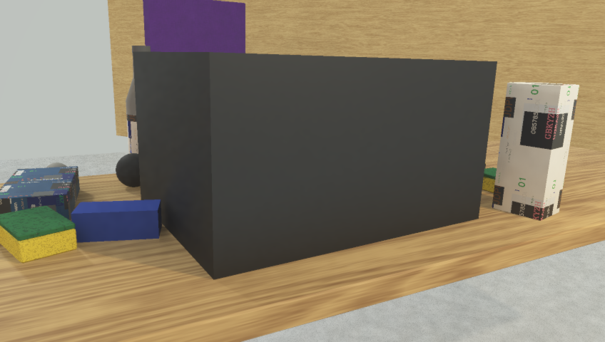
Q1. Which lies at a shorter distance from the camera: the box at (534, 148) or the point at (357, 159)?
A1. I'd say the point at (357, 159).

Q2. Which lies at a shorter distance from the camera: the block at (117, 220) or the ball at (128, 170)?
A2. I'd say the block.

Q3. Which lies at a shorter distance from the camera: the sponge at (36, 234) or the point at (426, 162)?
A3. I'd say the sponge at (36, 234).

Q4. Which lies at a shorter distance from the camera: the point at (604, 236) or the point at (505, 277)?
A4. I'd say the point at (604, 236).

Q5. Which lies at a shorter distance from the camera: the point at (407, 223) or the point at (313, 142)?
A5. I'd say the point at (313, 142).

